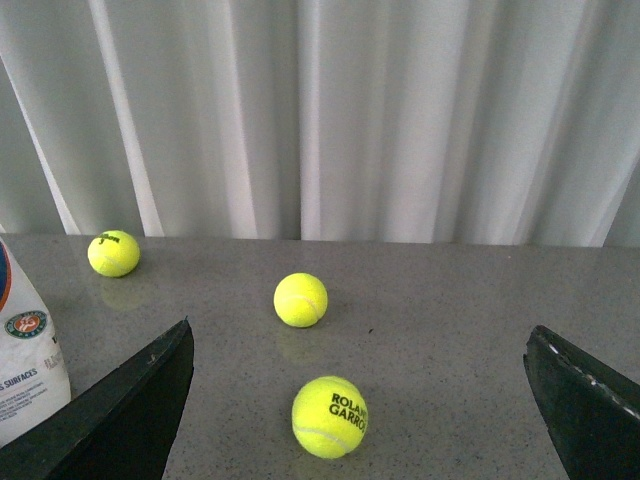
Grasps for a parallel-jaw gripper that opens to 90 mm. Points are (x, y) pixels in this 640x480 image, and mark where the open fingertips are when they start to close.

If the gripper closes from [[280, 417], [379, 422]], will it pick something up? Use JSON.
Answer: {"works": true}

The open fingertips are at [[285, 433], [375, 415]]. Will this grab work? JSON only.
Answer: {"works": true}

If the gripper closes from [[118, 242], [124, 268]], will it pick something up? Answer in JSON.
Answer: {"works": true}

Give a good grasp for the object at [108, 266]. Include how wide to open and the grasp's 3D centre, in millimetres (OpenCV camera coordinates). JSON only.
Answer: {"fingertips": [[83, 262], [144, 246]], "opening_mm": 84, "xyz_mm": [-306, 14, 590]}

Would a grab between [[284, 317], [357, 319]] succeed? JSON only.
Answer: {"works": false, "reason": "slips"}

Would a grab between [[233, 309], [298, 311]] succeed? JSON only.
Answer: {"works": false, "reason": "finger_hits_object"}

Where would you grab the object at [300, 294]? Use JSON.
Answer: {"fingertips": [[266, 299], [335, 302]]}

